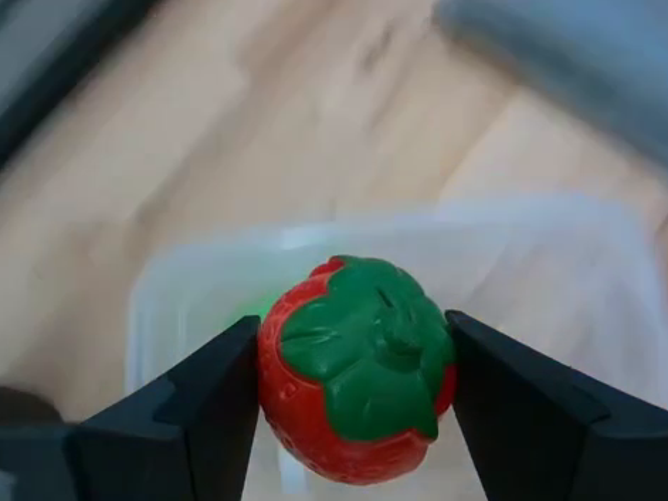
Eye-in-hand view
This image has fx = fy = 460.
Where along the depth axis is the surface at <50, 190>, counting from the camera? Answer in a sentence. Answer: Along the camera's viewing axis, the surface at <50, 190> is 27.8 cm out.
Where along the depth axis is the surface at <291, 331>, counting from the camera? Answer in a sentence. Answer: Along the camera's viewing axis, the surface at <291, 331> is 8.9 cm out.
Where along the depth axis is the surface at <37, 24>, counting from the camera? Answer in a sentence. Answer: Along the camera's viewing axis, the surface at <37, 24> is 30.5 cm out.
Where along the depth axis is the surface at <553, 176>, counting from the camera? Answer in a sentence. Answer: Along the camera's viewing axis, the surface at <553, 176> is 24.8 cm out.
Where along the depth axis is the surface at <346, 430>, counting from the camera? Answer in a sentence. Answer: Along the camera's viewing axis, the surface at <346, 430> is 8.4 cm out.
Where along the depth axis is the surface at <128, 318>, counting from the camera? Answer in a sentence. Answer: Along the camera's viewing axis, the surface at <128, 318> is 25.0 cm out.
